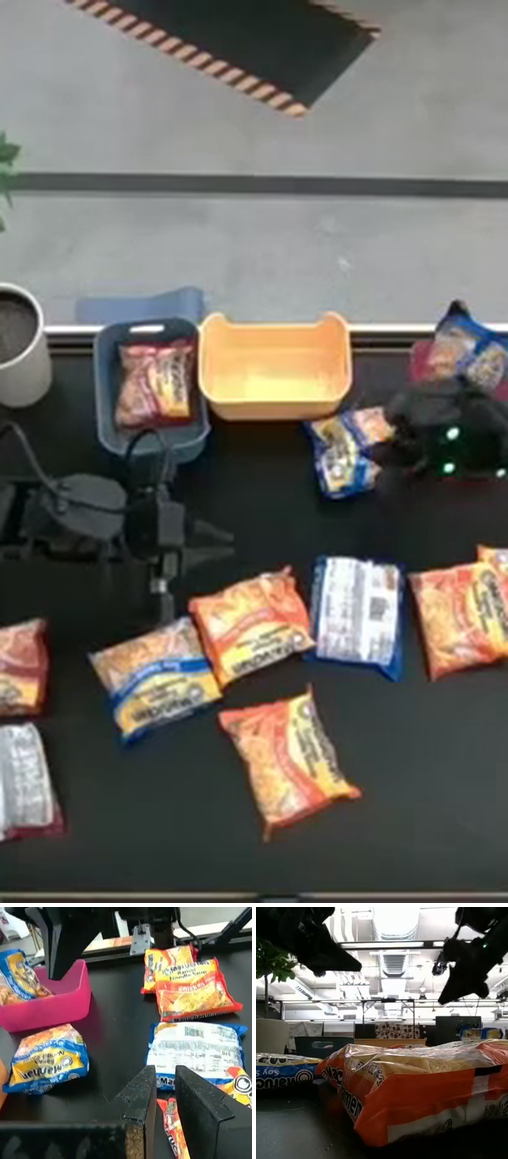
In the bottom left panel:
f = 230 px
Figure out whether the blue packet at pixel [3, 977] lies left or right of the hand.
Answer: left
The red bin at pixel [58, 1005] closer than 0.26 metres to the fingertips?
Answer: No
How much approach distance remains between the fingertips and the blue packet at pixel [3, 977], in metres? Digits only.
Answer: 0.339
